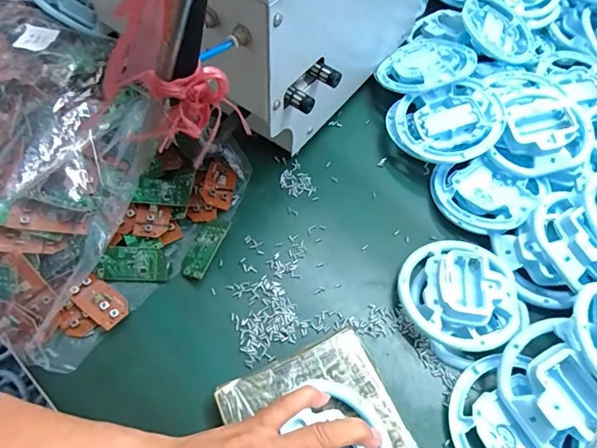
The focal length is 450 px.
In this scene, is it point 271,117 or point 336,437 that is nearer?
point 336,437

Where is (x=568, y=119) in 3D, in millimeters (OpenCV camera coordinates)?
(263, -102, 439)

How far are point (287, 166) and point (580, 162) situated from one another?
288mm

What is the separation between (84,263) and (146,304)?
0.201ft

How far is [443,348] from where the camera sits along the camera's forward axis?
37.7 centimetres

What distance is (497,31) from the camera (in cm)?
53.9

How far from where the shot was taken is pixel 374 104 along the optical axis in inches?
21.06

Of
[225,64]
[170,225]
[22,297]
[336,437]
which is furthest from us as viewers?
[170,225]

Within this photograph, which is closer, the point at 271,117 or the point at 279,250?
the point at 271,117

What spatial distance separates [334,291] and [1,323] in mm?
274

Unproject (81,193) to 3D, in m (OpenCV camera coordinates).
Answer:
(-0.178, -0.025, 0.370)

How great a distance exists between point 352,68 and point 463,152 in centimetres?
14.6

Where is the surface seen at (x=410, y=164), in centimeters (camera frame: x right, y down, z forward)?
(12.1, -6.4, 48.6)

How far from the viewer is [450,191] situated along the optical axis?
45.0 cm

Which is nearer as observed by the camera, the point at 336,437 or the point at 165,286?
the point at 336,437

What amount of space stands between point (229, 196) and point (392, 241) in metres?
0.165

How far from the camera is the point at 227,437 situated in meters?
0.285

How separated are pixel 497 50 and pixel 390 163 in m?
0.192

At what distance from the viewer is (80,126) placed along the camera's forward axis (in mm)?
403

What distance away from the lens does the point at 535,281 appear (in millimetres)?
403

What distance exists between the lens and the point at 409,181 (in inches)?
18.65

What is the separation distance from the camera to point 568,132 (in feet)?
1.424

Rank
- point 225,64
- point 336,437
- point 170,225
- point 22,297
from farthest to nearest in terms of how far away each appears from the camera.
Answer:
point 170,225
point 22,297
point 225,64
point 336,437
